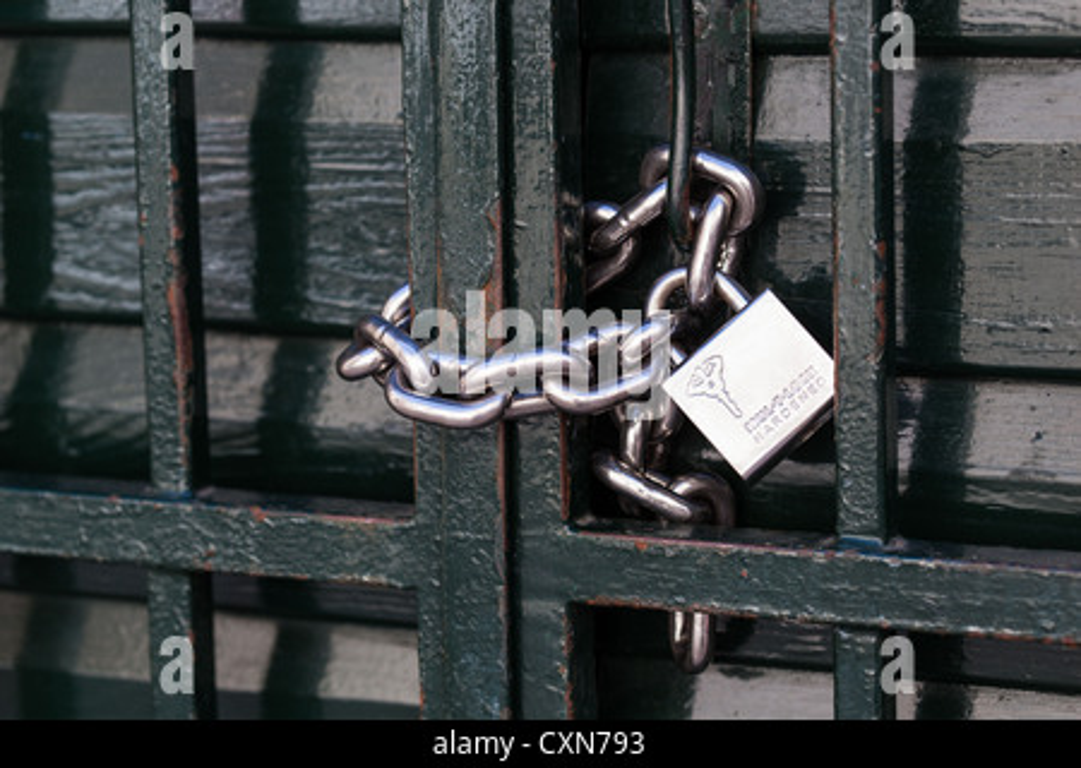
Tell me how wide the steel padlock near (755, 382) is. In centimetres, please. 6.8 cm
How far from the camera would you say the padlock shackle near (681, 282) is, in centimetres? 92.9 cm
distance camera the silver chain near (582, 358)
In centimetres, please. 89.0 cm
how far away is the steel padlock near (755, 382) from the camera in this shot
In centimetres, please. 90.2 cm
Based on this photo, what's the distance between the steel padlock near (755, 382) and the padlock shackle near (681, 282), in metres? 0.058 m
